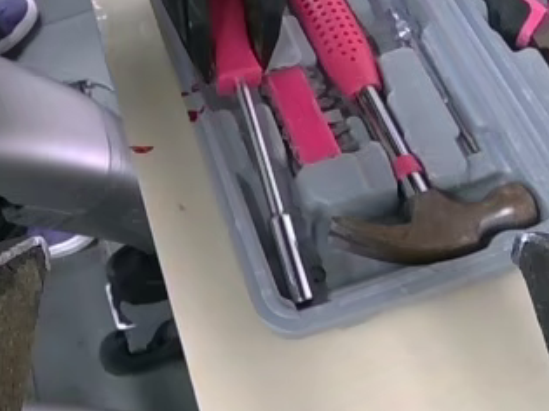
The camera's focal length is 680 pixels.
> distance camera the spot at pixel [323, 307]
I'd estimate 24.1 centimeters.
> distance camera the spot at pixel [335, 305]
I'd estimate 24.1 centimeters.
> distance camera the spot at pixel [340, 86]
I'd estimate 28.1 centimeters.
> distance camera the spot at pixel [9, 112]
I'd estimate 39.6 centimeters.
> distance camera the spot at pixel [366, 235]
I'd estimate 24.8 centimeters.
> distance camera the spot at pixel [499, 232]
I'd estimate 25.1 centimeters.
